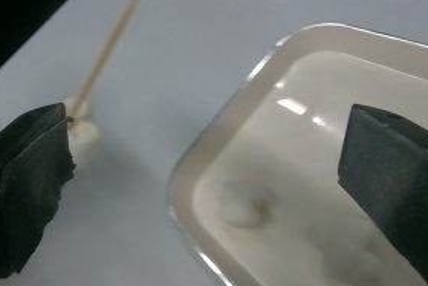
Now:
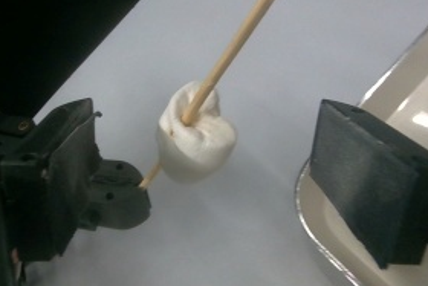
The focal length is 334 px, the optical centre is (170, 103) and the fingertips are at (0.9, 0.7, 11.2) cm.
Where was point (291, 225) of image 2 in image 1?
[162, 215]
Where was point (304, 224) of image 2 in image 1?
[174, 216]
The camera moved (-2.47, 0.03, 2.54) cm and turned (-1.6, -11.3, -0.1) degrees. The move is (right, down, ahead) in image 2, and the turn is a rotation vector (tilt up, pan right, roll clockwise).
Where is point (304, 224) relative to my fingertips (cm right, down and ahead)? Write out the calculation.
Same point in image 1: (174, 216)
Lens distortion: small
Corrected for the turn = (174, 216) rotated by (1.6, 11.3, 0.1) degrees = (240, 208)
Parallax in x = 240 - 304 = -64 px
Pixels from centre = 240 - 170 = 70 px
Depth = (focal length * move right - pixels from centre * move ahead) / parallax = (334 * (-2.47) - 70 * 2.54) / (-64) = (-824.98 - 177.8) / (-64) = -1002.78 / (-64) = 15.7 cm
Right of the camera = (x - centre x) * depth / focal length = (304 - 170) * 15.7 / 334 = 6.3 cm
Down from the camera = (y - centre y) * depth / focal length = (224 - 103) * 15.7 / 334 = 5.7 cm
From the fingertips = (right, down, depth) - fingertips = (6.3, 5.7, 15.7) - (0.9, 0.7, 11.2) = (5.4, 5.0, 4.5) cm
Between the fingers? no
